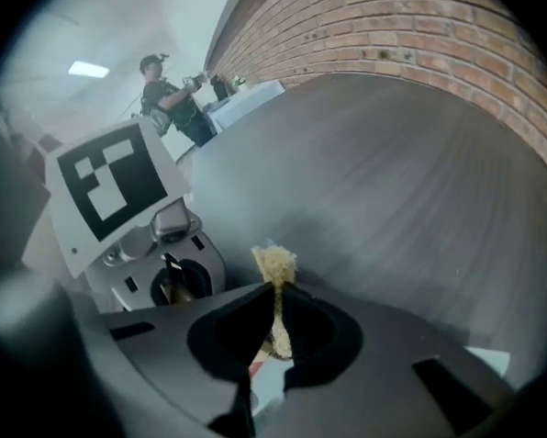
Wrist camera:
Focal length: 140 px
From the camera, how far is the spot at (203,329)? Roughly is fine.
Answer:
Looks like 0.05 meters.
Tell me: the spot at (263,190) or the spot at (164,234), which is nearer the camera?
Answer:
The spot at (164,234), it seems.
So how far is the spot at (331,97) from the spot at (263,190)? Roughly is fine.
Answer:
Estimated: 0.36 meters.
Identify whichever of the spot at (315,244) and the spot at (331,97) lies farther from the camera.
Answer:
I'd go with the spot at (331,97).
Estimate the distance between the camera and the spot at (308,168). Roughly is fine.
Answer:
0.21 meters from the camera.
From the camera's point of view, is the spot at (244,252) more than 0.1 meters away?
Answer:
yes
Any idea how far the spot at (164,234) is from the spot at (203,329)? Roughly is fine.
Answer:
Straight line: 0.07 meters.
